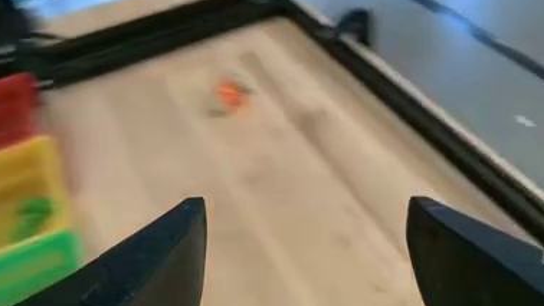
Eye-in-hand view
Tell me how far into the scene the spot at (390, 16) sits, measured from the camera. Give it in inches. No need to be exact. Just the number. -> 89
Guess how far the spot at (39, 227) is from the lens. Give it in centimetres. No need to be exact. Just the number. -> 40
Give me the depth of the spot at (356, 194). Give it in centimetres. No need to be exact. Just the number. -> 41
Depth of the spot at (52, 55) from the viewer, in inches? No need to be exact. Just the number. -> 22
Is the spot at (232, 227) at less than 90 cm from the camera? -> Yes
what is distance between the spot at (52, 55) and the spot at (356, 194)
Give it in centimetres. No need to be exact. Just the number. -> 40
